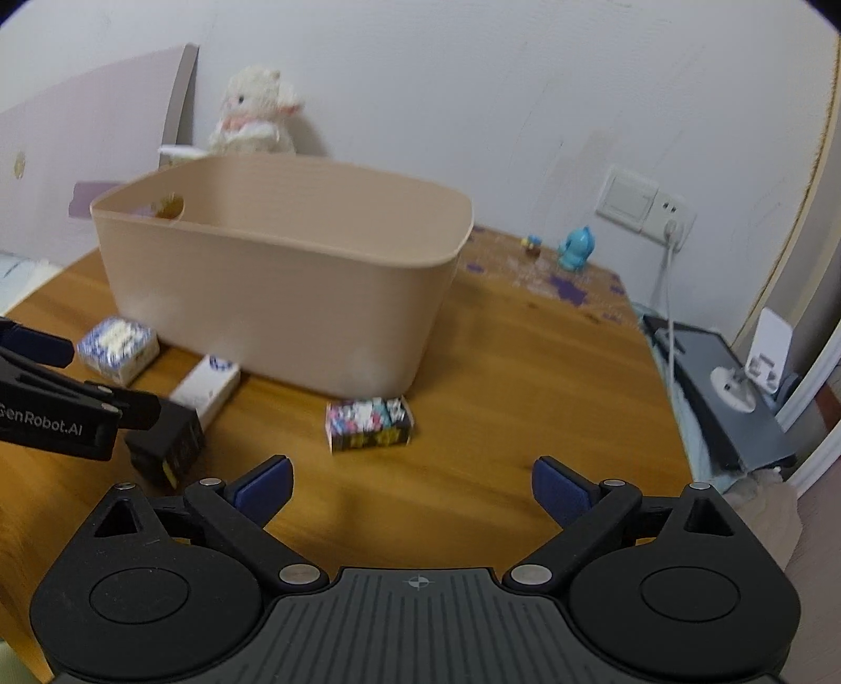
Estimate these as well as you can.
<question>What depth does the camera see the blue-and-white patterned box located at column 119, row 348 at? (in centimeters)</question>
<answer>23.3 cm.</answer>
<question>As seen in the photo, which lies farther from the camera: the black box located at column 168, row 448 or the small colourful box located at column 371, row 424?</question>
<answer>The small colourful box.</answer>
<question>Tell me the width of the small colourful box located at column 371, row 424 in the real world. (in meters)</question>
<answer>0.030 m.</answer>
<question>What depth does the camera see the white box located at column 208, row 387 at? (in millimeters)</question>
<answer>238 mm.</answer>
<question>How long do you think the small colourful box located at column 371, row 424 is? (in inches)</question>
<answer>2.1 in.</answer>
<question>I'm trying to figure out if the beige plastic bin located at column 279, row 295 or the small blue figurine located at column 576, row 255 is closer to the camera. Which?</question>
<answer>The beige plastic bin.</answer>
